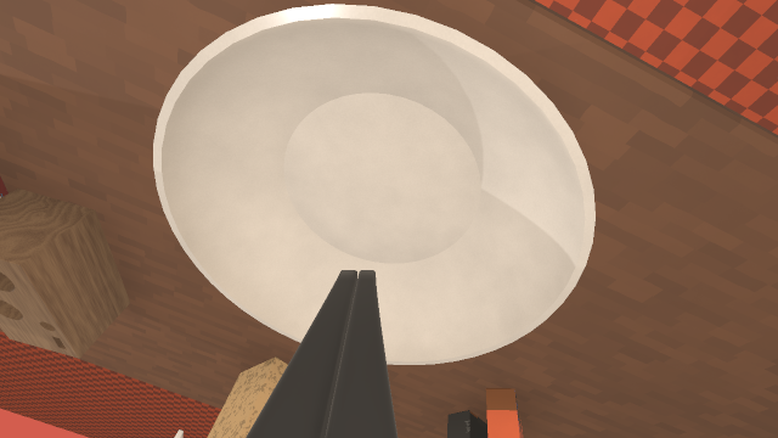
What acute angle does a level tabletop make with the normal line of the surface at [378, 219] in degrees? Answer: 90°.
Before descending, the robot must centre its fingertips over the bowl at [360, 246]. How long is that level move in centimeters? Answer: 2.2 cm.
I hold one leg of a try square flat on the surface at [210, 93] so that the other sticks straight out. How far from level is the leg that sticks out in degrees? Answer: 31°.
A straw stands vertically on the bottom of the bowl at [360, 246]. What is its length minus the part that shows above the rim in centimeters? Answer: 4.9 cm.
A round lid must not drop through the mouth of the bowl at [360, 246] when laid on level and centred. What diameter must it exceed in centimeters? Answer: 20.2 cm.
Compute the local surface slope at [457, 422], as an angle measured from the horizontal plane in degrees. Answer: 90°.
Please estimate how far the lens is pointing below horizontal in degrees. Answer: 51°.
